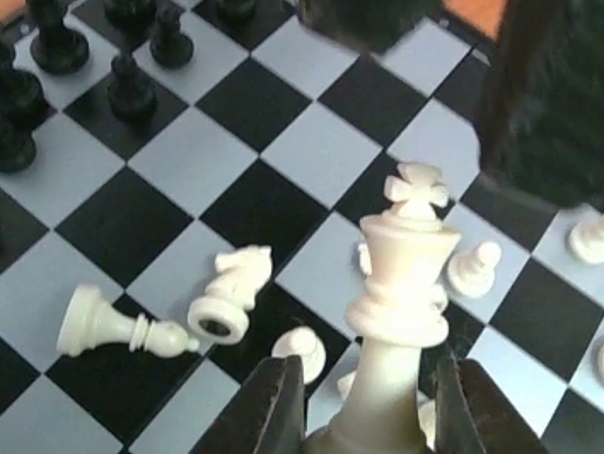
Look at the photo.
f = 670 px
Q: Is the white king at (394,338) more distant from the camera than 1.4 in? Answer yes or no.
A: Yes.
Q: How far is the board at (323,152) from where the picture was taken (inches)? A rough figure will do.
A: Maybe 9 in.
Q: Find out if the white knight at (231,292) is farther than 5.5 in from the camera
Answer yes or no.
A: Yes.
Q: distance from camera to point (217,270) (inches)? A rough figure will do.
A: About 8 in from the camera.
Q: From the camera, how far is point (557,229) (inches)? A rough figure will do.
A: Looks like 9 in.
Q: The white king at (394,338) from point (215,130), distance (inches)? A rough figure will do.
A: About 7 in.
